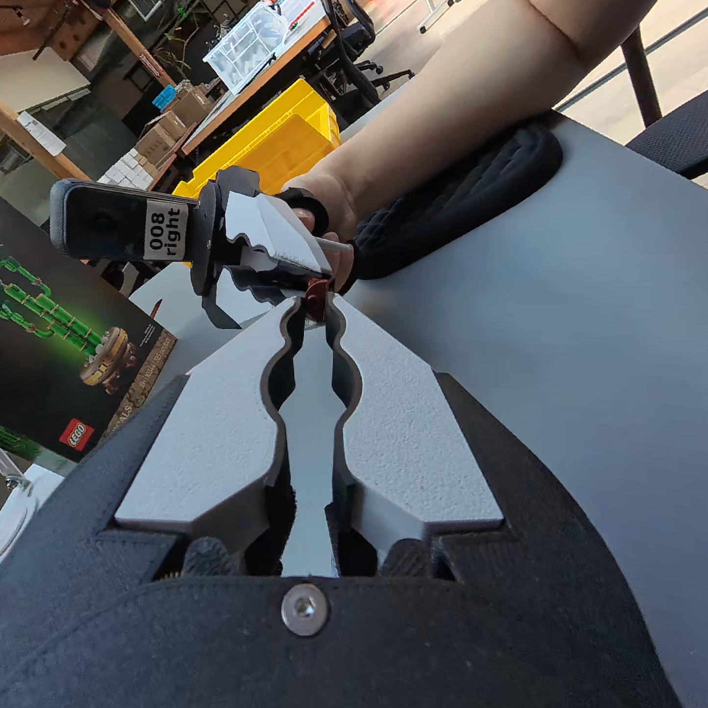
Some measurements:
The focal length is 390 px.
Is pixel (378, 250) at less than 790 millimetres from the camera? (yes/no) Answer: Yes.
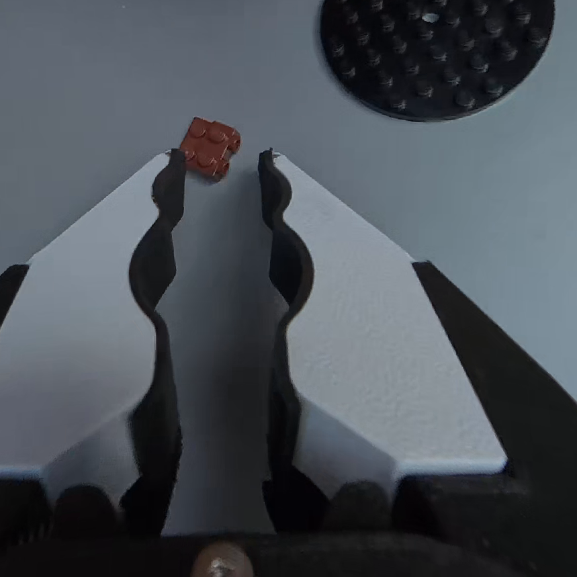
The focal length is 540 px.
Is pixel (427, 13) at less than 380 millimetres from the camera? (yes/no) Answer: Yes.
